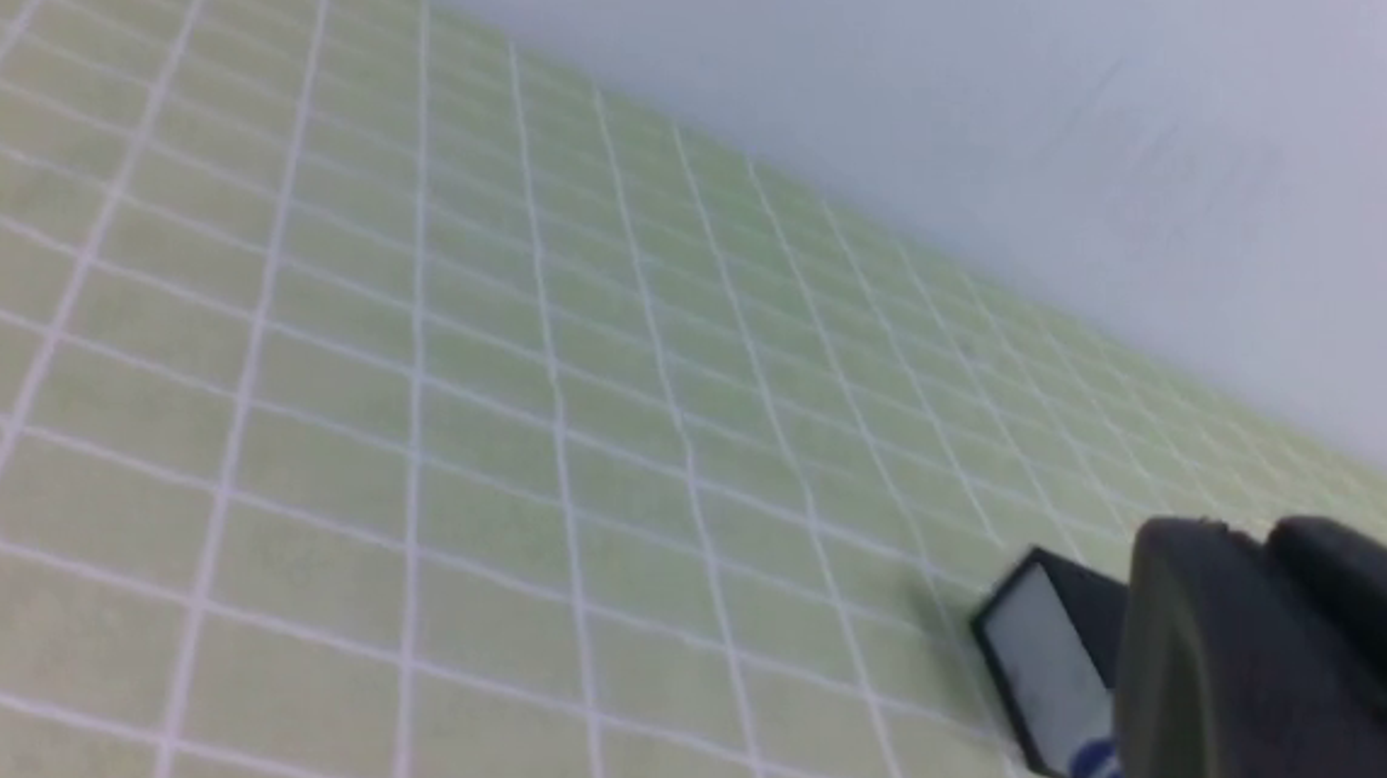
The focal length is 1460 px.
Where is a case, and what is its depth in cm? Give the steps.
Position in the image: (1043, 667)
Edges: (1046, 773), (1049, 552)
Apparent size = √((1049 − 1046)² + (773 − 552)²) = 221 px
Actual size ≈ 7.1 cm
Depth = focal length × actual size / apparent size = 1460 × 7.1 / 221 = 46.9 cm
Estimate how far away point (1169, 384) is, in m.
0.90
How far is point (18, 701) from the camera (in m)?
0.28
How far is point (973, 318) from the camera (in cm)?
80.3
